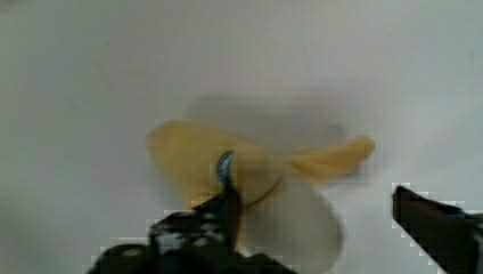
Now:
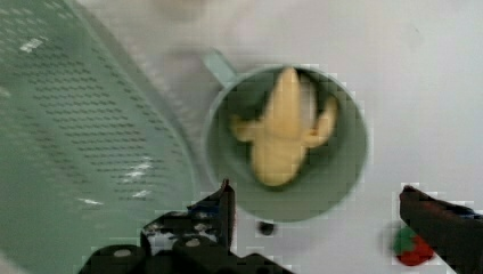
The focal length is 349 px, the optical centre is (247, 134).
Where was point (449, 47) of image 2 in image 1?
out of view
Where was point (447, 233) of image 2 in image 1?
on the gripper
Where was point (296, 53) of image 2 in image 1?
out of view
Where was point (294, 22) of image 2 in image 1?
out of view
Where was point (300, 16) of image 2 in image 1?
out of view
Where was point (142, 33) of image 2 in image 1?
out of view
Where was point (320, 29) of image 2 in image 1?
out of view
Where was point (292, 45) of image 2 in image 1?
out of view
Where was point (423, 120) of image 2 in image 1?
out of view
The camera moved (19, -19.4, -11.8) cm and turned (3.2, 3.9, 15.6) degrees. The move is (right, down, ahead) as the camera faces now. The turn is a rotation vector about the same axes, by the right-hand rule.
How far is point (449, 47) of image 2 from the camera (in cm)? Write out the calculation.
Match in image 1: out of view, so can't triangulate
Estimated depth: about 31.9 cm
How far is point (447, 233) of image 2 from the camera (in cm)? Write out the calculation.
Match in image 1: it moves with the camera, so can't triangulate
Estimated depth: about 13.2 cm
